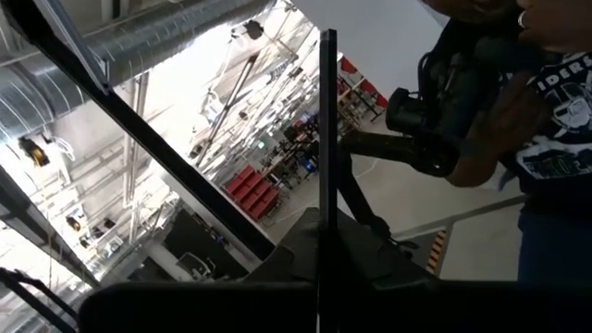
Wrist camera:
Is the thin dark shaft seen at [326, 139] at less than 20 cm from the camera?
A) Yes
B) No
A) Yes
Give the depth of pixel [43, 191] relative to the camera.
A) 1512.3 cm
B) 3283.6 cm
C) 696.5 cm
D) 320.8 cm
D) 320.8 cm
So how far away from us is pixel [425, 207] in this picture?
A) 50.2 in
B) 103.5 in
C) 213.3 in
B) 103.5 in
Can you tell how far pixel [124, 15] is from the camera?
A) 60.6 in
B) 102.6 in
B) 102.6 in
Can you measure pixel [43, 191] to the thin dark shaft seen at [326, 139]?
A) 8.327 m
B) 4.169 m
B) 4.169 m
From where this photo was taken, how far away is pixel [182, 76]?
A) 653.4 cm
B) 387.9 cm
B) 387.9 cm
